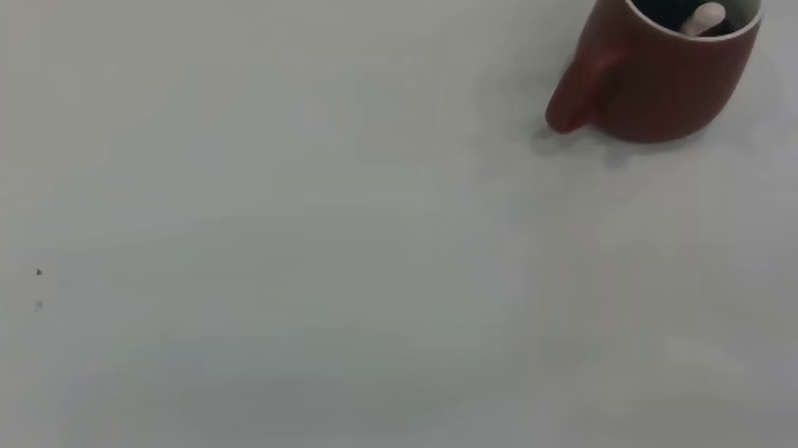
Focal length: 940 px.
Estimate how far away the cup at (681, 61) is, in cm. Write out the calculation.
Physical size: about 8.8 cm
Opposite edges: (588, 19), (736, 86)
Size in the image = sqrt((736 - 588)^2 + (86 - 19)^2) = 162 px
Distance from the camera = focal length * physical size / size in the image = 940 * 8.8 / 162 = 51.1 cm
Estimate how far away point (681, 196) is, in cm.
55.1
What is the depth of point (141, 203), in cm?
55.2
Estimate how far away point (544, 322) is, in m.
0.515
